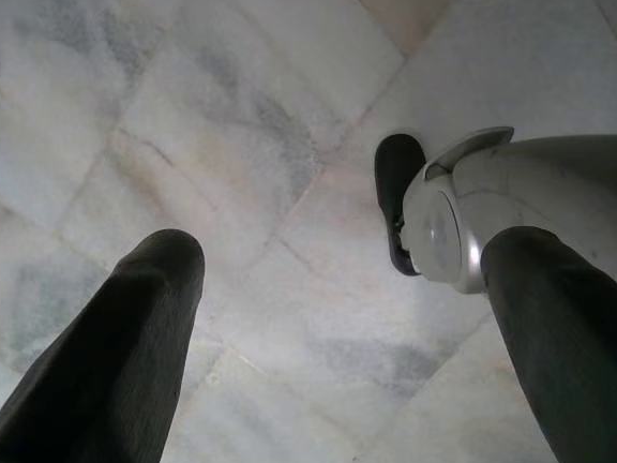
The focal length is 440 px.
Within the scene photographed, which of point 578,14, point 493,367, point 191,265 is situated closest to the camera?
point 191,265

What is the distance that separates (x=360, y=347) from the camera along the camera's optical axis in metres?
0.641

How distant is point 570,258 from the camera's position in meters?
0.082

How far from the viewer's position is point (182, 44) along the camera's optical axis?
22.60 inches

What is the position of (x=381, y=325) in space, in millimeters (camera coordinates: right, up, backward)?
(107, -136, -631)

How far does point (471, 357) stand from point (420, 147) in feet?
1.025

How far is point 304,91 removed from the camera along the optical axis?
0.571m

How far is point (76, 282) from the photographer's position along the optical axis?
663 mm

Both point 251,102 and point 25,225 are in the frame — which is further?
point 25,225

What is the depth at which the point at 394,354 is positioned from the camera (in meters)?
0.639

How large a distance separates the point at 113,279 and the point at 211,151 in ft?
1.785

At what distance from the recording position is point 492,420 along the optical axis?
646 mm

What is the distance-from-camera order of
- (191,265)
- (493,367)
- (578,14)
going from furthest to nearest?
(493,367) > (578,14) > (191,265)

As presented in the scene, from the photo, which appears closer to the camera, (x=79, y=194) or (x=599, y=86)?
(x=599, y=86)

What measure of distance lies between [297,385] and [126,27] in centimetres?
55.9

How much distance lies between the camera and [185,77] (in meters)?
0.582

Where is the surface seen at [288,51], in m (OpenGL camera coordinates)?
(-0.025, 0.233, -0.562)

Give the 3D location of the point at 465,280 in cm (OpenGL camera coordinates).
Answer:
(8.6, -2.7, -23.7)

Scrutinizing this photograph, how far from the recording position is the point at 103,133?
610mm

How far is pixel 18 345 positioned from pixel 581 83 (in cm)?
90.0

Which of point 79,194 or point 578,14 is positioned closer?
point 578,14

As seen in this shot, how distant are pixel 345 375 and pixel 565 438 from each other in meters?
0.607

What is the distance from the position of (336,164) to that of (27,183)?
0.453 metres
